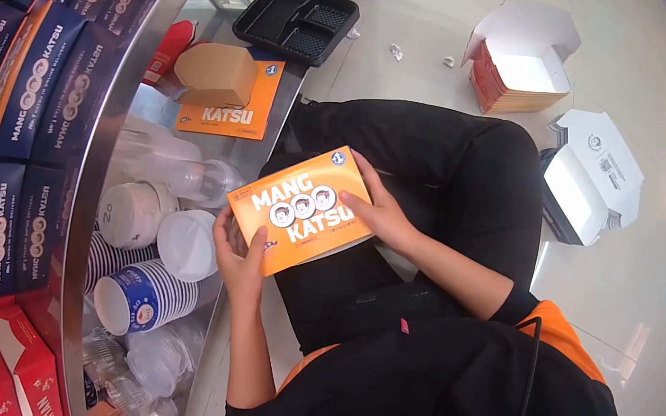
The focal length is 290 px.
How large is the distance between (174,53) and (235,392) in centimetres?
71.8

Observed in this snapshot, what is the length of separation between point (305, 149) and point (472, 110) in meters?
0.412

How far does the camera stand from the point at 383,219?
1.207ft

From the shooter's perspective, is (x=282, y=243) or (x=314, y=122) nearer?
(x=282, y=243)

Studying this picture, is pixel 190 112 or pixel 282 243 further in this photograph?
pixel 190 112

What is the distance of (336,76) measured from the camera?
650mm

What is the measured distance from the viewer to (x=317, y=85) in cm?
65.7

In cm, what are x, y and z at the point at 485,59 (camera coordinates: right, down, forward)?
(30.8, -30.3, 47.3)

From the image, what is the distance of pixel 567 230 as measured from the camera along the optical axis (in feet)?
1.530

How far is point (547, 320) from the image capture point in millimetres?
261

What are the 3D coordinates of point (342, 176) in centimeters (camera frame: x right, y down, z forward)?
(1.3, -4.2, 38.6)

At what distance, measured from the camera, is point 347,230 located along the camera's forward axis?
1.290 ft

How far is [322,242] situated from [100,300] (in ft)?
1.361

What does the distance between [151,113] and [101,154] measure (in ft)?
1.635

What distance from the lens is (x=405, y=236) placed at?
0.362 meters

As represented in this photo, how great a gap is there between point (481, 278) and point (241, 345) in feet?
1.102

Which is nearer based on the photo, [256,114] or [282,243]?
[282,243]

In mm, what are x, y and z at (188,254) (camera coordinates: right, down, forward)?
(-264, 81, 486)

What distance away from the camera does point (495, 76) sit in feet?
1.511

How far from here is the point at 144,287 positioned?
409 mm

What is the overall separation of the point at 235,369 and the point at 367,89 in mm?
623
